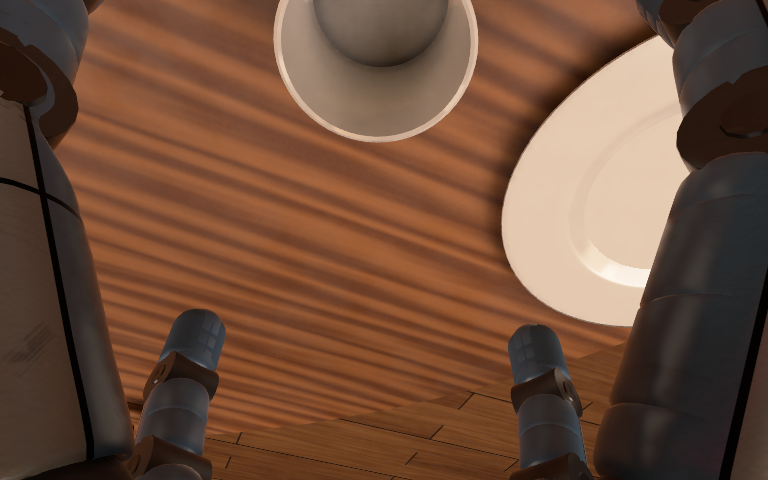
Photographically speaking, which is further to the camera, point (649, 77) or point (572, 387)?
point (649, 77)

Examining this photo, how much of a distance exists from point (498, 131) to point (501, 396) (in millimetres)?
1743

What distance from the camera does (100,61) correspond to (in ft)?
0.971

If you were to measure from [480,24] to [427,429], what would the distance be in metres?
2.005

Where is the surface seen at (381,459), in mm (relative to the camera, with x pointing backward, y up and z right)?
(-2242, -996, -11)

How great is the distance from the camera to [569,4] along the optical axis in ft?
0.885

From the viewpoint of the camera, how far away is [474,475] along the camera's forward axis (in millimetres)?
2327

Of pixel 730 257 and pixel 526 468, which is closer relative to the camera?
pixel 730 257

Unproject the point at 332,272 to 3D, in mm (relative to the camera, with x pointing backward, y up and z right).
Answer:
(-407, -27, -42)

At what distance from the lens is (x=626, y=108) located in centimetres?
29.4

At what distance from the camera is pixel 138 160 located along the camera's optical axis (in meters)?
0.341

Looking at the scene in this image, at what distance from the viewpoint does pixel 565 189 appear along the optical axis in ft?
1.094

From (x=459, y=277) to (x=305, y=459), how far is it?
213.2 centimetres

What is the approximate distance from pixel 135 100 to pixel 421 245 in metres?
0.221

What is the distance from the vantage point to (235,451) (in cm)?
222.2

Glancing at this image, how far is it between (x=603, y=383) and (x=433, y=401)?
63.1cm

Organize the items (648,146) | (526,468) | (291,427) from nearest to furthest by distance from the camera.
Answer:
(526,468) → (648,146) → (291,427)

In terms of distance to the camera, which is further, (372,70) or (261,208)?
(261,208)

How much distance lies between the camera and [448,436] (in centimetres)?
209.4

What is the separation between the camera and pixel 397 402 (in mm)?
533

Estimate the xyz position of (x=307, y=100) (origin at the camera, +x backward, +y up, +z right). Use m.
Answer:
(-0.223, 0.063, -0.034)

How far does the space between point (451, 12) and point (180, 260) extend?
0.283 metres

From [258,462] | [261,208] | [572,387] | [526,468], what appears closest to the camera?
[526,468]
